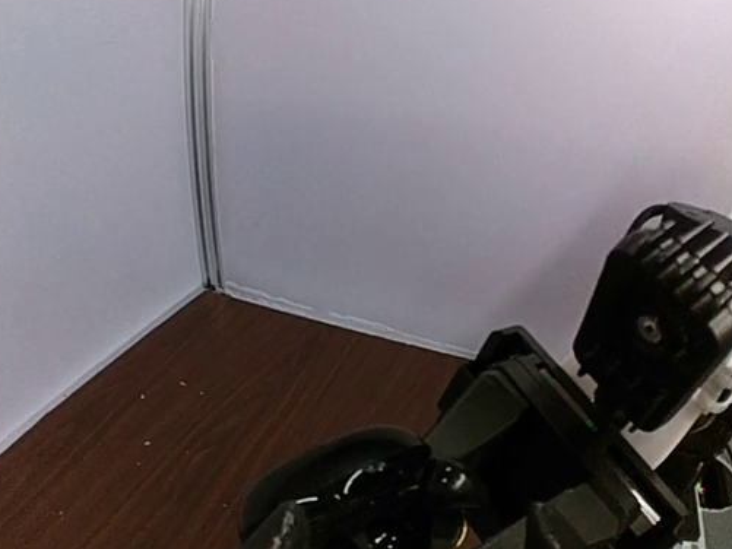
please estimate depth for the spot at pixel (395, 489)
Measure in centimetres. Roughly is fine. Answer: It's 12 cm away.
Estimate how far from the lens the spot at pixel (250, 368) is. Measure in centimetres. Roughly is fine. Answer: It's 66 cm away.
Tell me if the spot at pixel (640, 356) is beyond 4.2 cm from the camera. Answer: yes
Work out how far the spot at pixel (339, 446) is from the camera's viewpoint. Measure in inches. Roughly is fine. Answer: It's 5 in away.
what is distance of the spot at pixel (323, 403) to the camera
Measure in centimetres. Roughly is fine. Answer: Roughly 60 cm from the viewpoint.
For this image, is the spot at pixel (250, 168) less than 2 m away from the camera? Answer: yes
